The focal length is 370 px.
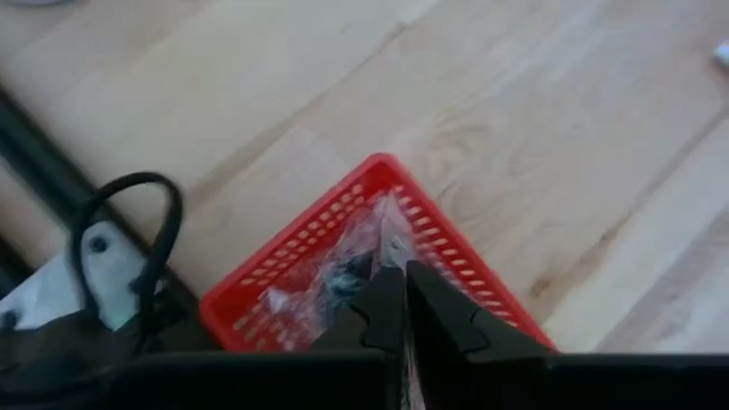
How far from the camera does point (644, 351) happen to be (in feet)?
0.771

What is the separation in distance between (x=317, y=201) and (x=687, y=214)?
0.792 ft

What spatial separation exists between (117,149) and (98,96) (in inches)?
1.38

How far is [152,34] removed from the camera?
22.5 centimetres

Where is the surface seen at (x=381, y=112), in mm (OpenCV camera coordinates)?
(8, -61, 231)

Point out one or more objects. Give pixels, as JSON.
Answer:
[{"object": "red bin", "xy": [336, 230]}]

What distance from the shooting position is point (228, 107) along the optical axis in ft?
0.743

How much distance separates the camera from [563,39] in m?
0.239

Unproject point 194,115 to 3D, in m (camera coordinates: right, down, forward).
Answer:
(-0.107, -0.057, 0.225)

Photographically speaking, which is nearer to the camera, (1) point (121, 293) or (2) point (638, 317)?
(1) point (121, 293)

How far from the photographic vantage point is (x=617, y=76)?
0.788 feet

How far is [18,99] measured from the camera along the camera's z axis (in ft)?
0.720

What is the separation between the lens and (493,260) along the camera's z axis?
23.2 cm

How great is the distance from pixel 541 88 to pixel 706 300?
0.175 meters

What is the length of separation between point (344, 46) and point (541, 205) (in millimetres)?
161

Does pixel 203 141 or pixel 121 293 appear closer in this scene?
pixel 121 293

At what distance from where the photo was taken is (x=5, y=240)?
0.212m
